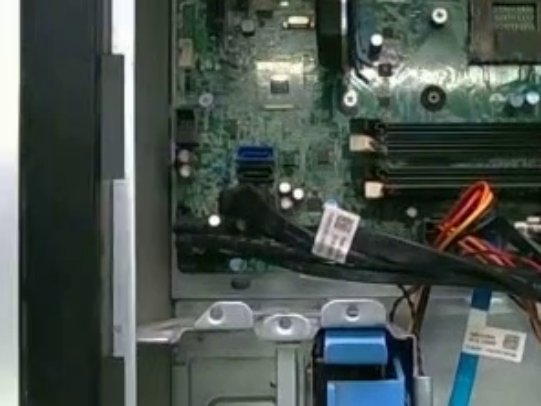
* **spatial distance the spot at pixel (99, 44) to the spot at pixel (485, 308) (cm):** 18
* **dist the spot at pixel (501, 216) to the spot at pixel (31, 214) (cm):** 19
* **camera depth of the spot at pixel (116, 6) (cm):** 19
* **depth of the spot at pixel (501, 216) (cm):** 29
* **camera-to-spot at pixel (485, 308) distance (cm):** 28
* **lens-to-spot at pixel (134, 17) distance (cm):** 20
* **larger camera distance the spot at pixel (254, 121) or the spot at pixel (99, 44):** spot at pixel (254, 121)
